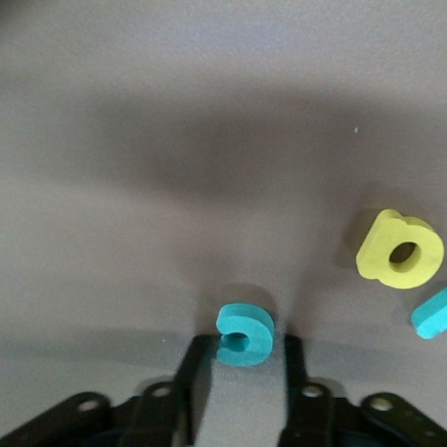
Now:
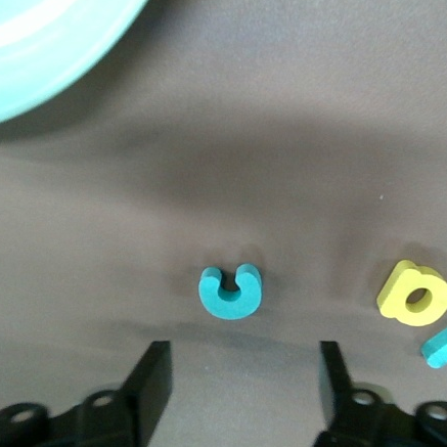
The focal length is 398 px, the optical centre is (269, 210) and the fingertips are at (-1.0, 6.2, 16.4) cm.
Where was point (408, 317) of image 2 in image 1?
[393, 278]
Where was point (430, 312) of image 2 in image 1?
[418, 272]
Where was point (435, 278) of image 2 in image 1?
[424, 230]
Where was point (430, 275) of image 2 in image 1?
[417, 226]
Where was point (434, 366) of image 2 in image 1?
[425, 337]
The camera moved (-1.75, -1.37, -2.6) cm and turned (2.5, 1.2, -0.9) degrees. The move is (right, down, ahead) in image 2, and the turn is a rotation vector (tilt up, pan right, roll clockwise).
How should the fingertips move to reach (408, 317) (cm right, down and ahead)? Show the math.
In image 1: (393, 278)
Lens distortion: small
Corrected for the turn = (393, 278) rotated by (-2.5, -1.2, 0.9) degrees = (384, 297)
Parallax in x = 384 - 408 = -24 px
Pixels from centre = 384 - 269 = 115 px
Depth = (focal length * move right - pixels from centre * move ahead) / parallax = (398 * (-1.75) - 115 * (-2.6)) / (-24) = (-696.5 - (-299)) / (-24) = -397.5 / (-24) = 16.6 cm
Right of the camera = (x - centre x) * depth / focal length = (408 - 269) * 16.6 / 398 = 5.8 cm
Down from the camera = (y - centre y) * depth / focal length = (317 - 210) * 16.6 / 398 = 4.5 cm
Offset = (right, down, depth) - fingertips = (5.8, 4.5, 16.6) - (-1.0, 6.2, 16.4) = (6.8, -1.7, 0.2) cm
Between the fingers? no
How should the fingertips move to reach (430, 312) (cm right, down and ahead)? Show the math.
In image 1: (418, 272)
Lens distortion: small
Corrected for the turn = (418, 272) rotated by (-2.5, -1.2, 0.9) degrees = (409, 292)
Parallax in x = 409 - 430 = -21 px
Pixels from centre = 409 - 269 = 140 px
Depth = (focal length * move right - pixels from centre * move ahead) / parallax = (398 * (-1.75) - 140 * (-2.6)) / (-21) = (-696.5 - (-364)) / (-21) = -332.5 / (-21) = 15.8 cm
Right of the camera = (x - centre x) * depth / focal length = (430 - 269) * 15.8 / 398 = 6.4 cm
Down from the camera = (y - centre y) * depth / focal length = (312 - 210) * 15.8 / 398 = 4.0 cm
Offset = (right, down, depth) - fingertips = (6.4, 4.0, 15.8) - (-1.0, 6.2, 16.4) = (7.4, -2.2, -0.6) cm
Between the fingers? no
